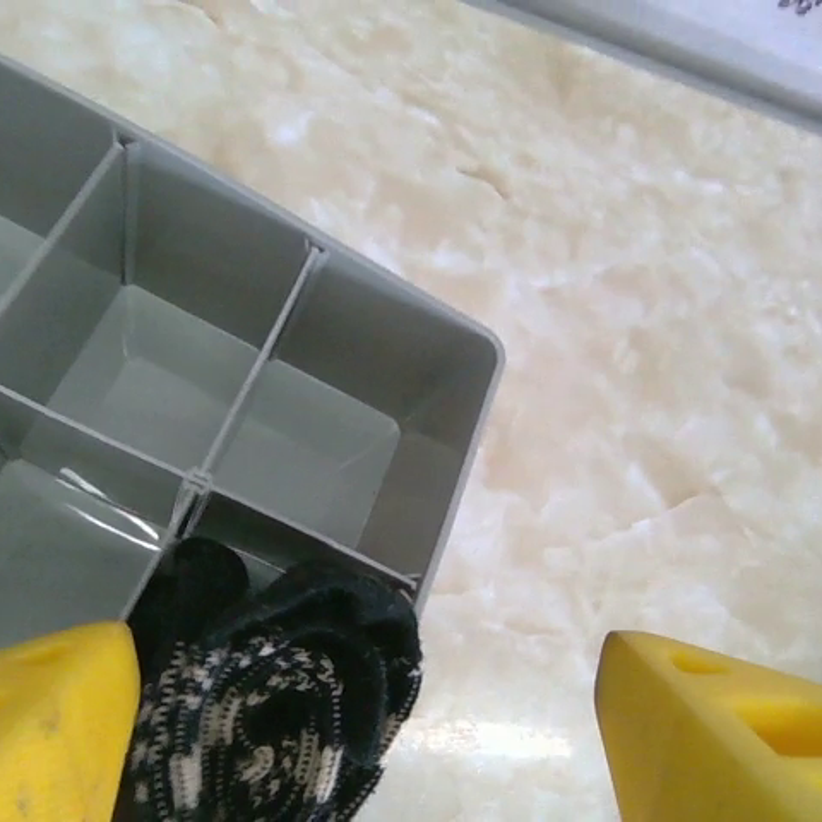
Prompt: Say whether the arm needs to shift left or right to align with the grey compartment tray at (485, 369).
Response: right

Prompt: Along the gripper's pointing direction, how far is the fingertip plane from the grey compartment tray at (485, 369), in millimetres?
Response: ~118 mm

